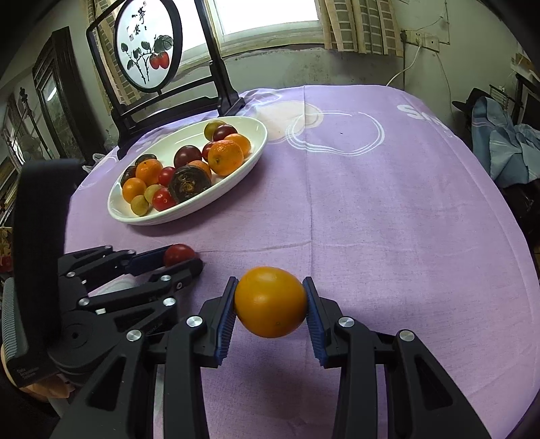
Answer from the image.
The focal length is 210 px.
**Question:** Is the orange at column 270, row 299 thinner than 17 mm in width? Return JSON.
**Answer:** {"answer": false}

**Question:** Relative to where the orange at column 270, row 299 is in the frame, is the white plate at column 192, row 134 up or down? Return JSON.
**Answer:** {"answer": "up"}

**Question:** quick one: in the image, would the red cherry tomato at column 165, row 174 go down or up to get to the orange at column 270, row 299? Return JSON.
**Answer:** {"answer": "down"}

